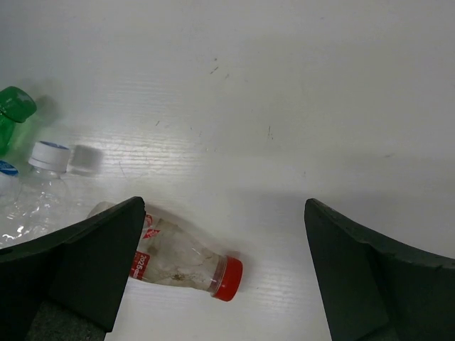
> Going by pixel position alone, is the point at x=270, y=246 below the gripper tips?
Yes.
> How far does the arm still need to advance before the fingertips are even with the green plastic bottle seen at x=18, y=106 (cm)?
12.9 cm in the pointing direction.
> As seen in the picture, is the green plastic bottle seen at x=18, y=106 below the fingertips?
No.
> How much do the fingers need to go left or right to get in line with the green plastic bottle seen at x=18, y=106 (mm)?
198 mm to the left, approximately.
